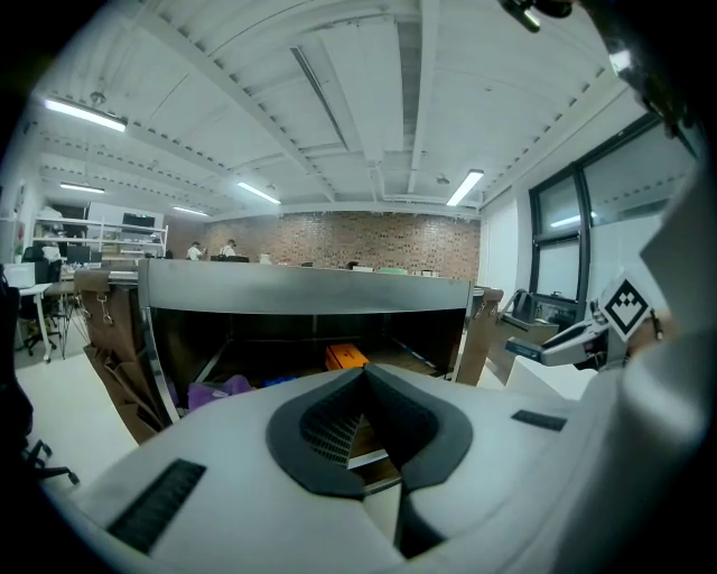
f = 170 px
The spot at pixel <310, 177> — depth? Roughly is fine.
approximately 272 centimeters
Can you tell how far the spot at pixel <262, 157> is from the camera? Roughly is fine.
approximately 220 centimeters
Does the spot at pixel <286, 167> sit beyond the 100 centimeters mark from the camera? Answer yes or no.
yes
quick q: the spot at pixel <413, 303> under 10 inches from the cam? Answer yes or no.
no
